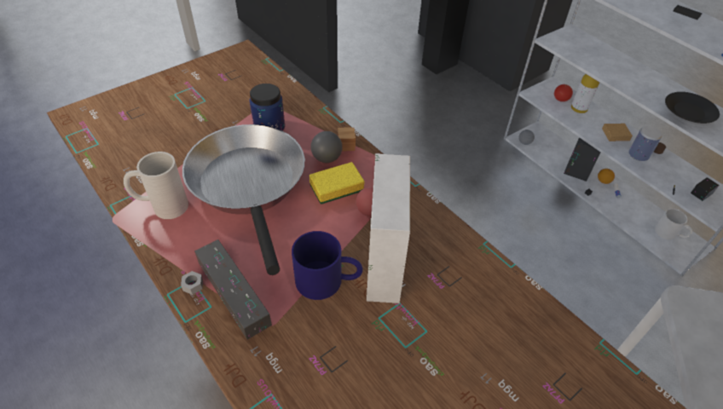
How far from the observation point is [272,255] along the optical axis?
2.867 feet

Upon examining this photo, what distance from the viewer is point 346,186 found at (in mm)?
1041

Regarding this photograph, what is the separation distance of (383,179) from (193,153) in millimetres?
458

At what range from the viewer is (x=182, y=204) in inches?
39.63

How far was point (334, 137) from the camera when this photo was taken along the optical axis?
3.564 ft

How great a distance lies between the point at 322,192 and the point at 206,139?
281 mm

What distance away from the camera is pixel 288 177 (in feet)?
3.567

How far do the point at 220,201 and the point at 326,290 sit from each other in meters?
0.306

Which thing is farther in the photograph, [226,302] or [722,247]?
[722,247]

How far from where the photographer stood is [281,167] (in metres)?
1.107

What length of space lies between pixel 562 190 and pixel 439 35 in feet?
3.141

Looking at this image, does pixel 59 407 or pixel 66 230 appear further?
pixel 66 230

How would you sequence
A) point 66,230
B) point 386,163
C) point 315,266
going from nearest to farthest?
point 386,163 < point 315,266 < point 66,230

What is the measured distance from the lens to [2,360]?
1627mm

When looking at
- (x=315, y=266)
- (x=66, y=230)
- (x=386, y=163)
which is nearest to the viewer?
(x=386, y=163)

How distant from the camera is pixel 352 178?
1055 millimetres

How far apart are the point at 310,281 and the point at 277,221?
0.646ft

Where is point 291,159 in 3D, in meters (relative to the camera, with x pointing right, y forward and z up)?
(-0.147, 1.110, 0.094)

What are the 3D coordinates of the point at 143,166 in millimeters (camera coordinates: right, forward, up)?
(-397, 964, 69)

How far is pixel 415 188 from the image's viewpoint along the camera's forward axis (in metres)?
1.081

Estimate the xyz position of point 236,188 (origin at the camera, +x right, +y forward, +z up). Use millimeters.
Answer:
(-251, 1063, 32)

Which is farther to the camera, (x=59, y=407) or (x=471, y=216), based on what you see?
(x=471, y=216)

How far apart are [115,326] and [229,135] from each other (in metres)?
0.950
